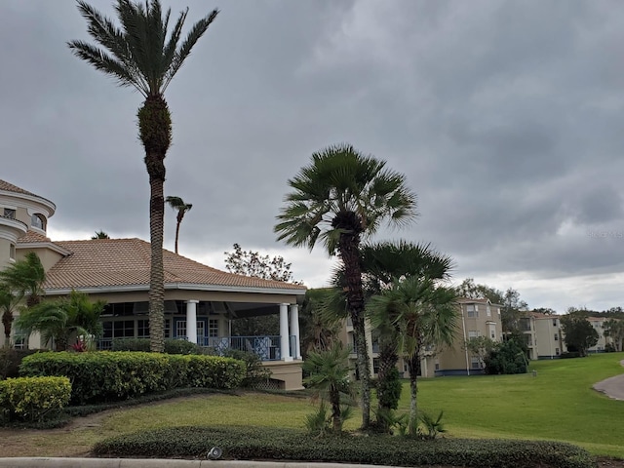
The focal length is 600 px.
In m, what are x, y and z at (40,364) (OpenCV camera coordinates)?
(-6.40, 3.07, 14.20)

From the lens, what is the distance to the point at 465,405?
26578mm

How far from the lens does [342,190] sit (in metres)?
11.9

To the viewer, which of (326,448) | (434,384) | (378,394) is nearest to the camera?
(326,448)

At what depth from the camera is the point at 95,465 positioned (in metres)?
8.35

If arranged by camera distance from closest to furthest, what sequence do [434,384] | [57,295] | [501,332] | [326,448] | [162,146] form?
[326,448] → [162,146] → [57,295] → [434,384] → [501,332]

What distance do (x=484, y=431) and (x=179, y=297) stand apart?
1211cm

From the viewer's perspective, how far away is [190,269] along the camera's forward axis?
2639cm

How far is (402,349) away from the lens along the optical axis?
9.77 metres

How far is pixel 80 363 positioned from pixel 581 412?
1908 centimetres

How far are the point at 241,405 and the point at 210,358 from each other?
2.74 m

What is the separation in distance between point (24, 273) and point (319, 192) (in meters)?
10.8

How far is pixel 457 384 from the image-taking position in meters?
44.0

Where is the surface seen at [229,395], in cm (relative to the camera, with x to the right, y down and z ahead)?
(-247, 484, 1805)

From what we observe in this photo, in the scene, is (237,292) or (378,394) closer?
(378,394)

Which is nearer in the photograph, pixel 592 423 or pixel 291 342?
pixel 592 423

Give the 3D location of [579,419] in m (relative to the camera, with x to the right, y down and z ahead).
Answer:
(9.58, 6.65, 21.55)

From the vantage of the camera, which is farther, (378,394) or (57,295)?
(57,295)

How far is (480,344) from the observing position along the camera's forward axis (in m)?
62.4

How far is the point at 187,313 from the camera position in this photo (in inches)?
903

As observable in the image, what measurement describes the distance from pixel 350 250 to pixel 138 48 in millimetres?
10947

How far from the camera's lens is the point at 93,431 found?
11.9 metres

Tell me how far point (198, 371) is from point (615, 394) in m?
24.4
